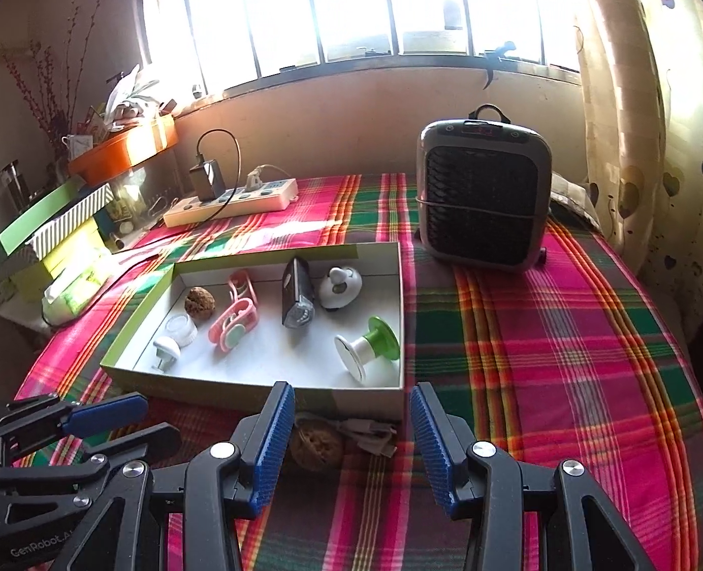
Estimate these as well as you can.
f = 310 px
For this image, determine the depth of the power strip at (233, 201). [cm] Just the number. 46.2
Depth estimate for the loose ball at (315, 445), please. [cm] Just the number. 14.6
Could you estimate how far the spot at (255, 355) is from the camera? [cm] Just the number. 22.9
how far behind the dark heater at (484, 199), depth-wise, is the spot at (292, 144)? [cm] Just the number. 36.1
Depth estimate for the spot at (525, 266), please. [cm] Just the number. 24.5
